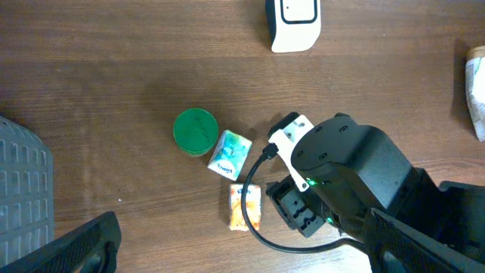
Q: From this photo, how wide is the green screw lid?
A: Approximately 63 mm.
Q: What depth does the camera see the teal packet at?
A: Roughly 413 mm.
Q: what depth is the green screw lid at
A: Roughly 362 mm.
